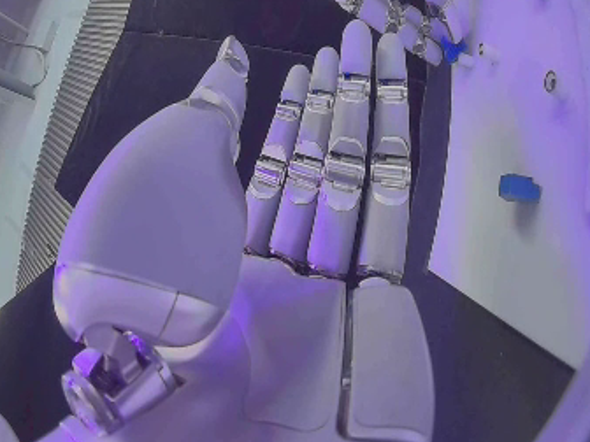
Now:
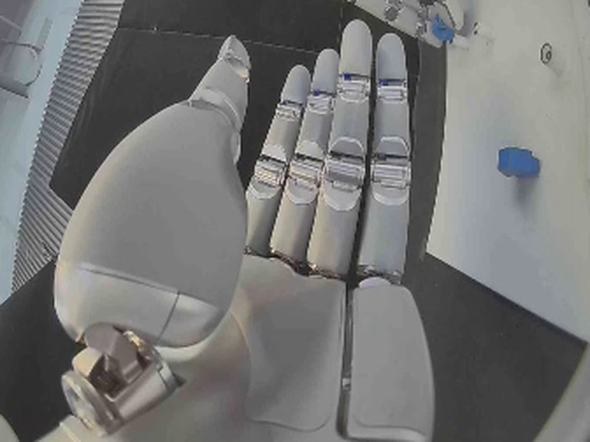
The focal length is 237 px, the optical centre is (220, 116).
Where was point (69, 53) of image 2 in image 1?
[75, 55]
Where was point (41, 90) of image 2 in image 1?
[47, 92]
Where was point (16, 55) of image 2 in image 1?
[23, 56]
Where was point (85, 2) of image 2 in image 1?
[91, 5]
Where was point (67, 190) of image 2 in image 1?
[72, 191]
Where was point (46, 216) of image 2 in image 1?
[51, 217]
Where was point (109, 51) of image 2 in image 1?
[115, 55]
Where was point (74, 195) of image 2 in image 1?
[77, 196]
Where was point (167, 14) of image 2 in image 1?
[173, 19]
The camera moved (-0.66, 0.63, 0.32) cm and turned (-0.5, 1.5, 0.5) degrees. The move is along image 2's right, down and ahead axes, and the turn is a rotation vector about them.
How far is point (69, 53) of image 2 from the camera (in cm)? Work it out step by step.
Match in image 1: (75, 55)
Lens distortion: too large to triangulate
Depth by eye ≈ 131.4 cm
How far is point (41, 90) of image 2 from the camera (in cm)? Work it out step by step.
Match in image 1: (47, 92)
Lens distortion: too large to triangulate
Depth by eye ≈ 134.8 cm
